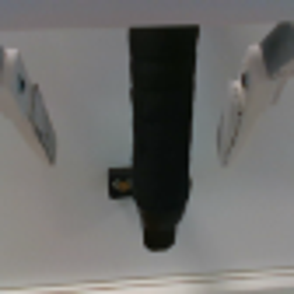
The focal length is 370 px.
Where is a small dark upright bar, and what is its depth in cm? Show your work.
Pixel: (162, 131)
Opposite edges: (134, 138), (190, 138)
Size in pixels = 190 - 134 = 56 px
Actual size ≈ 2.7 cm
Distance from the camera = focal length × actual size / size in pixels = 370 × 2.7 / 56 = 17.8 cm
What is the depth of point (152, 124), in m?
0.173
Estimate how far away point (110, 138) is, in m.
0.278
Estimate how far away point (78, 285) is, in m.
0.329
